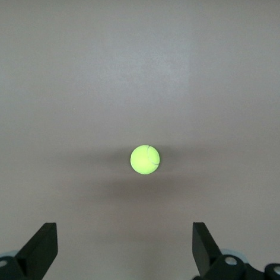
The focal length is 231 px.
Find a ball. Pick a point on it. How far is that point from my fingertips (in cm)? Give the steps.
Where the fingertips would meet: at (125, 227), depth: about 16.4 cm
Ball: at (144, 160), depth: about 48.6 cm
Forward = object depth - fingertip depth = 48.6 - 16.4 = 32.2 cm
Right of the fingertips: about 2.0 cm
Down from the fingertips: about -2.0 cm
Distance = sqrt(forward^2 + right^2 + down^2) = sqrt(32.2^2 + 2.0^2 + (-2.0)^2) = 32.3 cm
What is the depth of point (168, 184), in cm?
56.3
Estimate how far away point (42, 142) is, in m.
0.548
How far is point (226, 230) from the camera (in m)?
0.579
